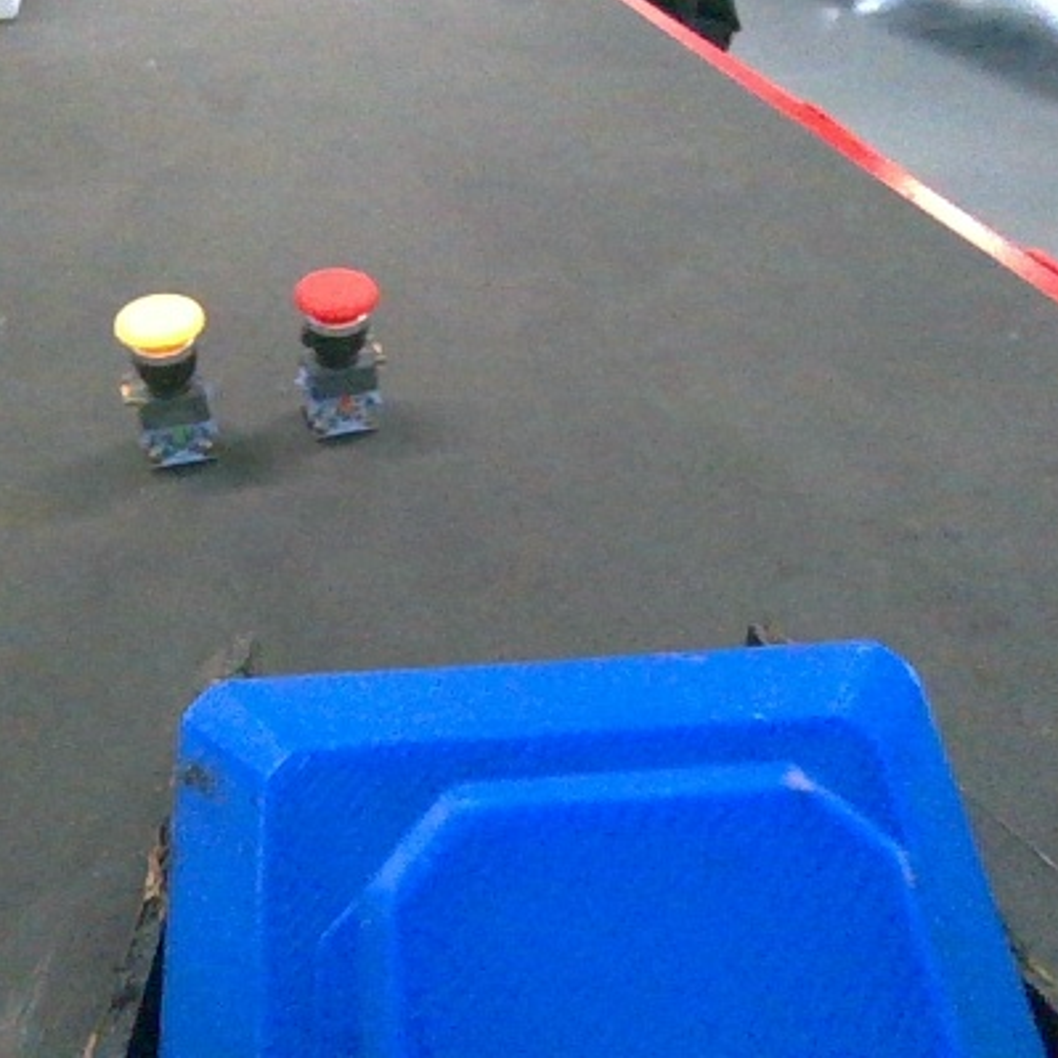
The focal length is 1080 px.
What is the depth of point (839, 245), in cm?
71.0
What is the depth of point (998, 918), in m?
0.066
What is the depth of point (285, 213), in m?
0.739
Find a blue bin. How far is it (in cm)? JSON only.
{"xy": [706, 857], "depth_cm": 6.3}
